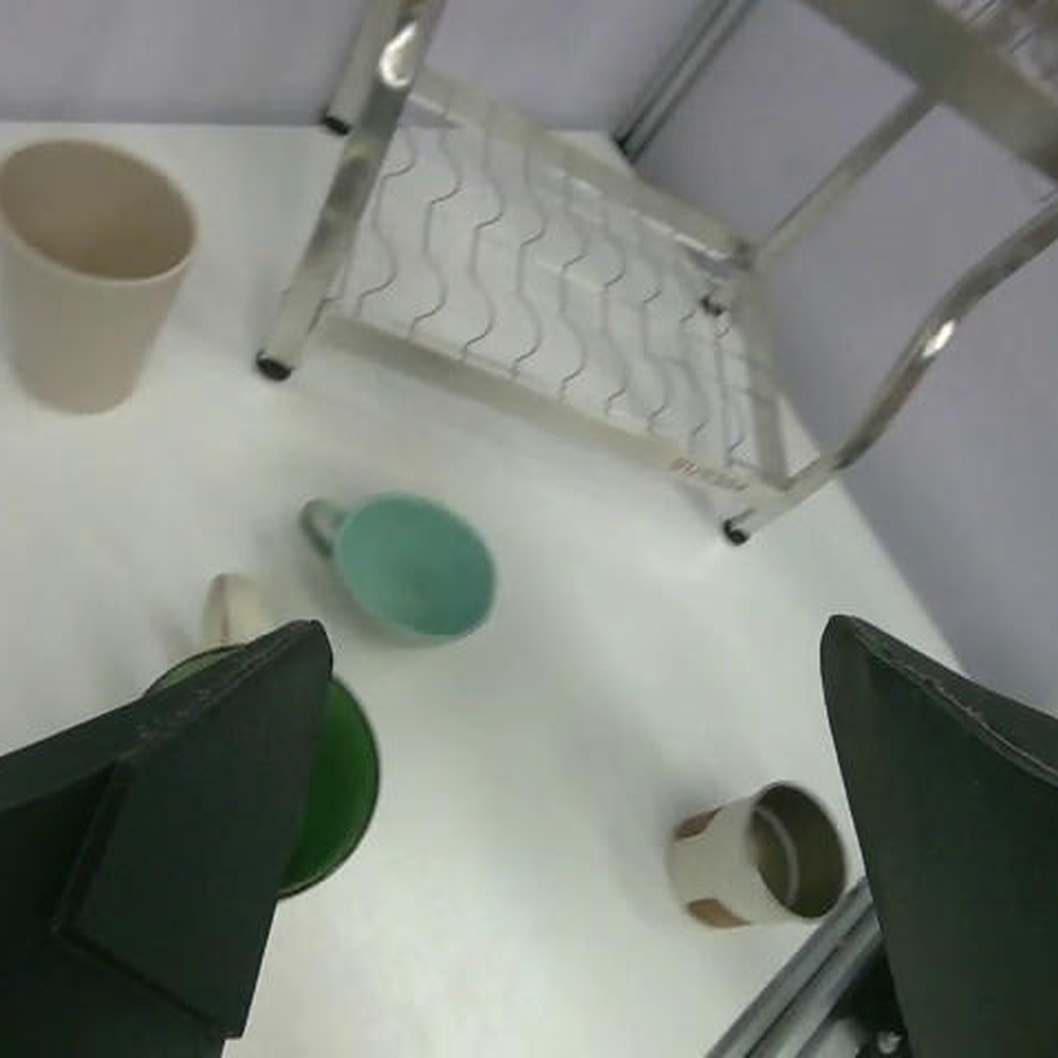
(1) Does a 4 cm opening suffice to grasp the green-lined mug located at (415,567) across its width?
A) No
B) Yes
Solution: A)
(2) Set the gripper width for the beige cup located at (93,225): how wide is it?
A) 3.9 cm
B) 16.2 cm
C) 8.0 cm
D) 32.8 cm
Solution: C)
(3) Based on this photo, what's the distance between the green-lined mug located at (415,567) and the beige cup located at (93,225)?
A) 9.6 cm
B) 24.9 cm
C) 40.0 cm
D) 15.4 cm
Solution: B)
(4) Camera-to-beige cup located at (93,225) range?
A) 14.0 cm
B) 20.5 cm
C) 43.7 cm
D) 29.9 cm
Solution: C)
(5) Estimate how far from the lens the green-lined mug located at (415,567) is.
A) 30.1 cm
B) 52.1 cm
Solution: B)
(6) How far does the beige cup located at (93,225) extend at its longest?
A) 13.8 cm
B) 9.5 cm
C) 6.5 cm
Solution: A)
